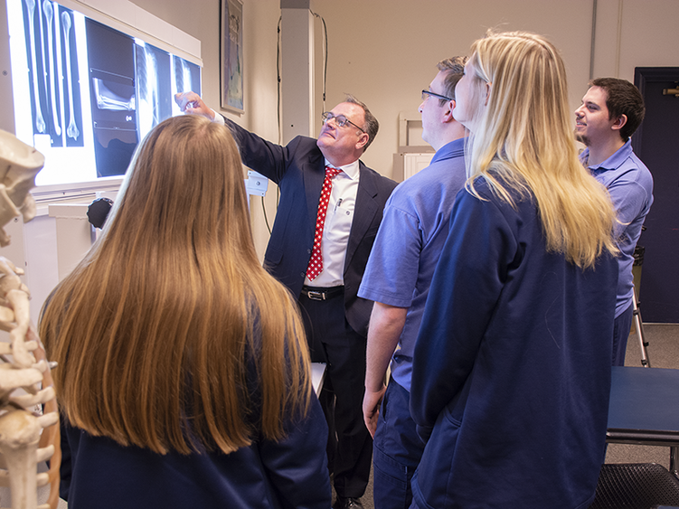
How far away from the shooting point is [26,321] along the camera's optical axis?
403mm

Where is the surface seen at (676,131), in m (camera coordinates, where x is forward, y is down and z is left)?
(4.45, -1.07, -2.93)

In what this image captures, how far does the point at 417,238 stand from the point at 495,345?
1.54 feet

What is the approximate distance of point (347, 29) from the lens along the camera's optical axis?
461 centimetres

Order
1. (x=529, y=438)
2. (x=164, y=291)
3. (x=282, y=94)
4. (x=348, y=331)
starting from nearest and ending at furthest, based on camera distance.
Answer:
(x=164, y=291) < (x=529, y=438) < (x=348, y=331) < (x=282, y=94)

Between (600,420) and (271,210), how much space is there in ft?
11.4

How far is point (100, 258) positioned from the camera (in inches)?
30.2

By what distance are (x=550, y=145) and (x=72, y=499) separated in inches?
37.5

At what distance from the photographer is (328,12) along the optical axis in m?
4.62

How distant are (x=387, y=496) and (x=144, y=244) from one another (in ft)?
2.98

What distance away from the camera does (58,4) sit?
125 cm

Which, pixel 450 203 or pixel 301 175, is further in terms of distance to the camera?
pixel 301 175

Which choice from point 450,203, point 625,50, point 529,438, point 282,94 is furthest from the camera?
point 625,50

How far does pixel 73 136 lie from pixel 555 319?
1235 millimetres

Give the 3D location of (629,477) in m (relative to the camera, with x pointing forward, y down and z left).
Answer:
(1.57, 0.68, -0.89)

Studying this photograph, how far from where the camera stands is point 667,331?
441cm

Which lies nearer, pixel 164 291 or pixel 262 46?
pixel 164 291

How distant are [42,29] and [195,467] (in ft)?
3.48

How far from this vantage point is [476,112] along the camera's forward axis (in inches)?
41.5

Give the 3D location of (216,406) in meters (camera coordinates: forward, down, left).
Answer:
(0.76, 0.22, 0.18)

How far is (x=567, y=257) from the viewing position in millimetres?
869

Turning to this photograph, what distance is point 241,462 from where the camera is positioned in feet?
2.67

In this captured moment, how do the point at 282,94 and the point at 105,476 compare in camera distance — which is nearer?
the point at 105,476
